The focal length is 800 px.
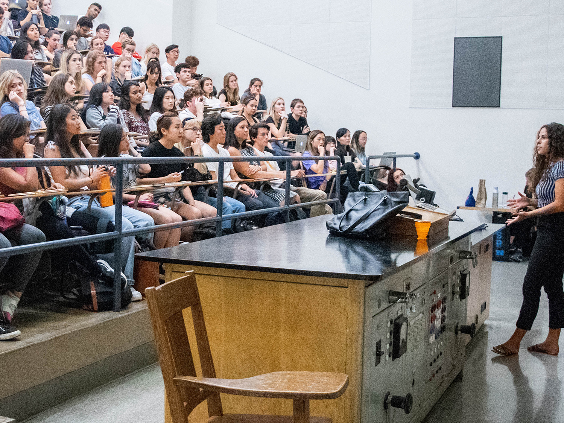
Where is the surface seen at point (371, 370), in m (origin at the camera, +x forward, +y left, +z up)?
(2.90, -0.32, -0.57)

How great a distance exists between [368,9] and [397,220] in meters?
8.27

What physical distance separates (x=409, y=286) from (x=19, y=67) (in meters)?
4.32

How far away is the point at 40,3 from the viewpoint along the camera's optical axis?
1163 cm

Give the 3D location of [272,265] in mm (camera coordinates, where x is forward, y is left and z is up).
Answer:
(2840, 37, -191)

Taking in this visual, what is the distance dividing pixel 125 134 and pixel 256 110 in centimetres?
401

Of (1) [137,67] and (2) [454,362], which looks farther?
(1) [137,67]

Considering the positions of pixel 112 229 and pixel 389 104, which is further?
pixel 389 104

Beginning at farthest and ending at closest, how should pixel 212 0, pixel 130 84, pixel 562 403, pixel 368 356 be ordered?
1. pixel 212 0
2. pixel 130 84
3. pixel 562 403
4. pixel 368 356

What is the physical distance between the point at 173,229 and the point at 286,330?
2.62 m

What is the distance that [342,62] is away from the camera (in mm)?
11721

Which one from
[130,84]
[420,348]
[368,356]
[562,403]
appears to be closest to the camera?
[368,356]

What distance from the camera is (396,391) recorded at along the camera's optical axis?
328cm

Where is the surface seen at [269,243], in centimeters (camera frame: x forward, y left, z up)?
(346, 5, -14)

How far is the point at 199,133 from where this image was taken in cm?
682

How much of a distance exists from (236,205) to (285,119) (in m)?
4.36

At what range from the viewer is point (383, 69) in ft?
37.7

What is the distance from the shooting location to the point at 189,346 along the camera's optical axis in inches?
100

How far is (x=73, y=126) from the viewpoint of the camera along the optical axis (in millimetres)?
4984

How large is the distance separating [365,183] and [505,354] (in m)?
3.50

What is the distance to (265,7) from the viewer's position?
1210 cm

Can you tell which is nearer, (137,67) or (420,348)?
(420,348)

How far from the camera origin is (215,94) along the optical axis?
1131 centimetres
